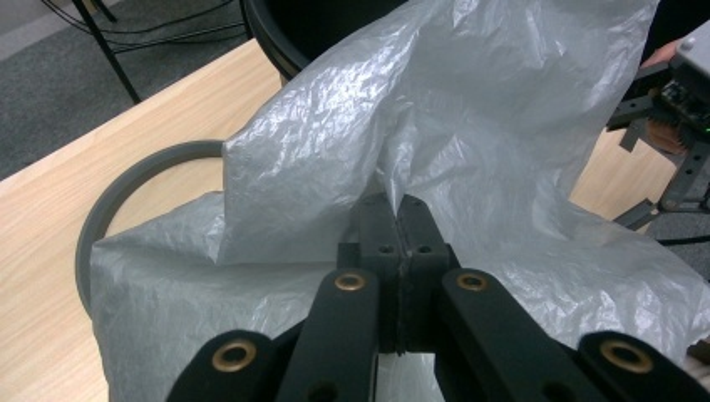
depth check: the point at (77, 324) vs the point at (82, 108), which is farther

The point at (82, 108)

Find how much deeper the point at (87, 360) is than the point at (329, 154) in this image.

246 mm

Now determine: the point at (30, 59) or the point at (17, 310), which is farther from the camera?

The point at (30, 59)

distance from camera to the point at (186, 52)?

1355 mm

Not the pixel distance, the real one: how far is the point at (17, 310) from the point at (82, 108)?

1102 mm

How far would I have to move to get from the point at (186, 52) to the point at (87, 360) in a straight line?

1282 mm

